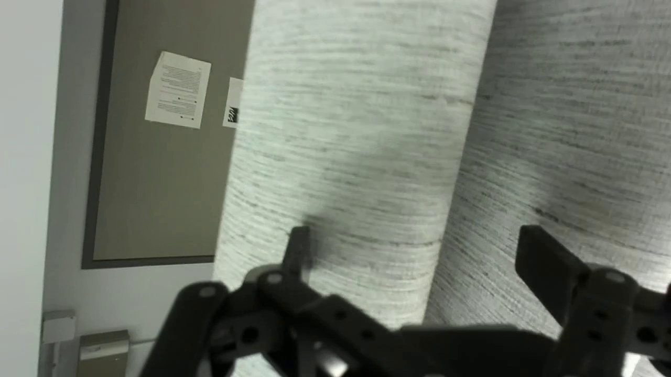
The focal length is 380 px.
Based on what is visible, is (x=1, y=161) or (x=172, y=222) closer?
(x=1, y=161)

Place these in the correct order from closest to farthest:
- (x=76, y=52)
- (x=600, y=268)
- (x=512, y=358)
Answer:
1. (x=512, y=358)
2. (x=600, y=268)
3. (x=76, y=52)

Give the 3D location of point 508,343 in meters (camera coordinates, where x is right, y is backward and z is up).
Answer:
(0.040, -0.090, -0.036)

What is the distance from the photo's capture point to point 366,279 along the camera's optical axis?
0.521 ft

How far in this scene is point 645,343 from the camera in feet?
0.37

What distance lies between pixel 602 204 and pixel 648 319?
0.06 m

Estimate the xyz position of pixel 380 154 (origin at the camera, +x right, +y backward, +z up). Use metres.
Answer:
(0.017, -0.151, 0.014)

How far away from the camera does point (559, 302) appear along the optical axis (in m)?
0.13

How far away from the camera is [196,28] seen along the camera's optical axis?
5.791 ft

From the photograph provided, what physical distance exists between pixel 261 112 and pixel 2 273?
1472 millimetres

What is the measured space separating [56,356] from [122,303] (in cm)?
32.1

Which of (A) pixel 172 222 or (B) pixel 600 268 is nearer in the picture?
(B) pixel 600 268

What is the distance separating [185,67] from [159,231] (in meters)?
0.80

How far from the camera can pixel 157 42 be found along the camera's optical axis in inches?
67.08

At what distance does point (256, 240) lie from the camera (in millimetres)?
171

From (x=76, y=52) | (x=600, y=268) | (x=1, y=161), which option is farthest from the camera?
(x=76, y=52)

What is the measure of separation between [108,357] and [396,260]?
2.08m

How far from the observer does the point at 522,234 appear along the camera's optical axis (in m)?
0.15

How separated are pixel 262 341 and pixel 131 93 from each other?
187.5 cm

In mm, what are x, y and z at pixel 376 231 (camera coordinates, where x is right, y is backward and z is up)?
(16, -156, -17)

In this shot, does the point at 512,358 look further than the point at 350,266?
No

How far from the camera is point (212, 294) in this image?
106 mm

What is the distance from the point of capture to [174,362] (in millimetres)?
83
